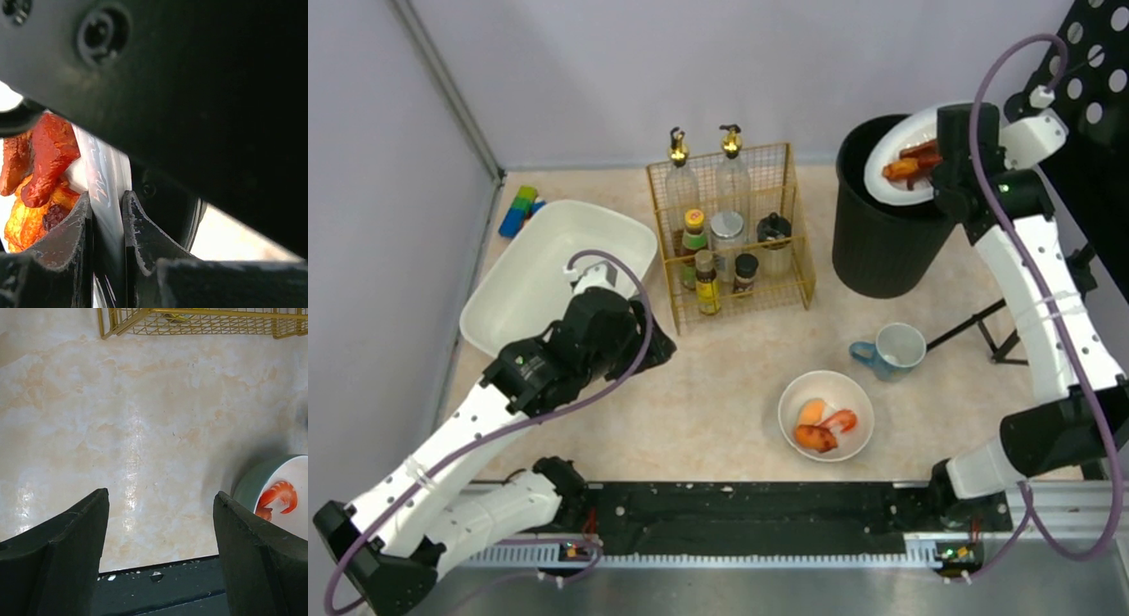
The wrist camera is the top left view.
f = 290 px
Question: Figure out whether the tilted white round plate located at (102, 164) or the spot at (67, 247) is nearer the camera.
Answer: The spot at (67, 247)

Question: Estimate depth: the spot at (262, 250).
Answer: Around 414 mm

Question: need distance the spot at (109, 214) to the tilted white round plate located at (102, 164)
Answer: Around 19 mm

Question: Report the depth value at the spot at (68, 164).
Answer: Around 156 mm

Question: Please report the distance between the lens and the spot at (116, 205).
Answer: Around 116 mm

